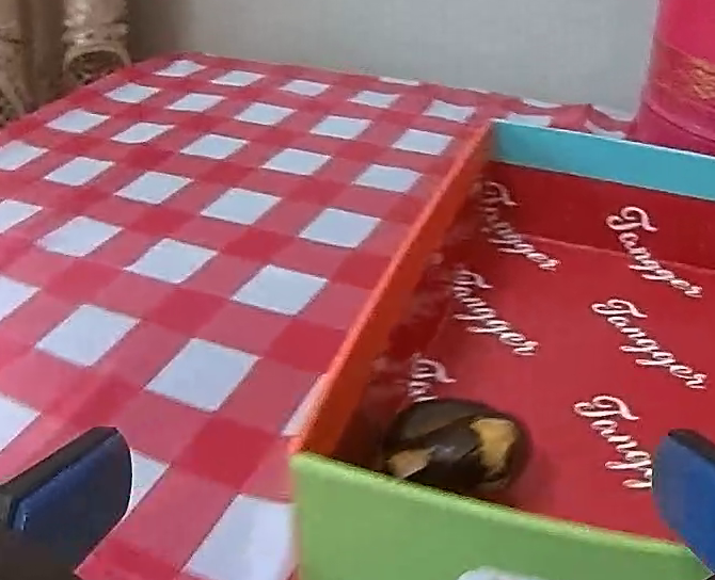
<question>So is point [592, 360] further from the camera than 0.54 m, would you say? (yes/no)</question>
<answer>no</answer>
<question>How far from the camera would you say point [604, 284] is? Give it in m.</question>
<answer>about 0.347 m</answer>
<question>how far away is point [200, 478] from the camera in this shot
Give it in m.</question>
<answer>about 0.245 m</answer>
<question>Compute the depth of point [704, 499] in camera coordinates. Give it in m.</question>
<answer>about 0.116 m</answer>
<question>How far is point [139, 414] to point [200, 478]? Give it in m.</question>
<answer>about 0.039 m</answer>
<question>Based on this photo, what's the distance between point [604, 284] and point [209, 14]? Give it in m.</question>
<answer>about 0.473 m</answer>
